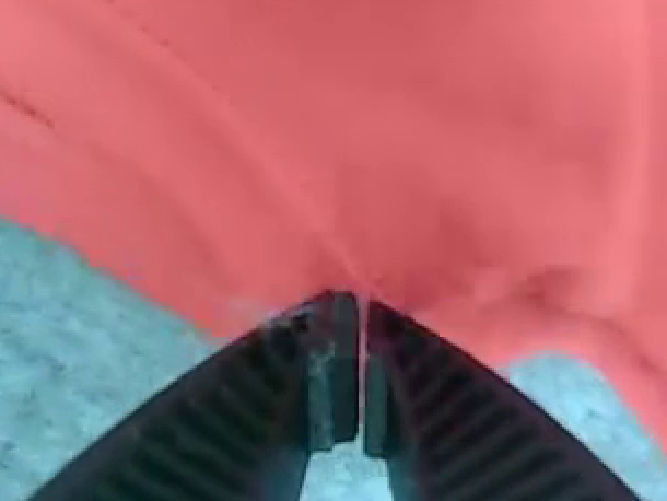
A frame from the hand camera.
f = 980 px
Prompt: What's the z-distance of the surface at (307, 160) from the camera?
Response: 13.8 centimetres

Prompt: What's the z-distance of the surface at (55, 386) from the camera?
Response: 17.4 centimetres

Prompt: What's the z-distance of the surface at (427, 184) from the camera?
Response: 13.9 centimetres

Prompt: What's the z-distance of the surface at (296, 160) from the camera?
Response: 13.8 centimetres

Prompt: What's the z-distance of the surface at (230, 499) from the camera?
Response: 9.9 centimetres

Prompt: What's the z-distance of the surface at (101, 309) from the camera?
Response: 16.0 centimetres

